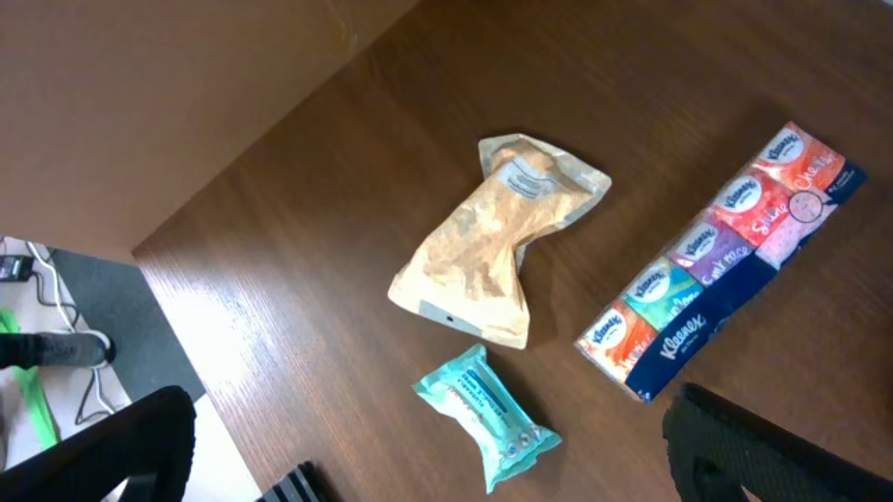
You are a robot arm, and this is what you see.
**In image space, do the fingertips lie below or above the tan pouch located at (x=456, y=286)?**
below

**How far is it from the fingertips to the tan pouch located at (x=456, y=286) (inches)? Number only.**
13.8

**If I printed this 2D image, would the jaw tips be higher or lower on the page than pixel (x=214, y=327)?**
lower

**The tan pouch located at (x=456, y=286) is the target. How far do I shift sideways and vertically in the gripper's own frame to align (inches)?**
0.4 to the right, then 6.1 down

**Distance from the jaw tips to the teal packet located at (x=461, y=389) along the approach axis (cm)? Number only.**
24.1

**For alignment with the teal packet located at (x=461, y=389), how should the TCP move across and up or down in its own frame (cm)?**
1.2 to the right, then 21.9 down

